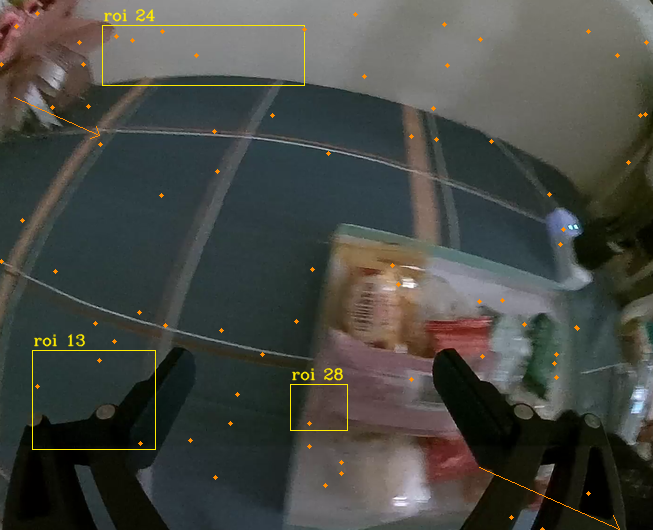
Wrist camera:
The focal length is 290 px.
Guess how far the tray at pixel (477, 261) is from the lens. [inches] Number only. 9.5
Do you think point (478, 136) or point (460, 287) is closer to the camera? point (460, 287)
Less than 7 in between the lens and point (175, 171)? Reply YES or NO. NO
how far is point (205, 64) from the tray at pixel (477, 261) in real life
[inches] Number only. 18.5
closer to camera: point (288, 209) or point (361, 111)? point (288, 209)
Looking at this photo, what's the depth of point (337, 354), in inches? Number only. 5.8
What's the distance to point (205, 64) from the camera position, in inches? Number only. 13.7
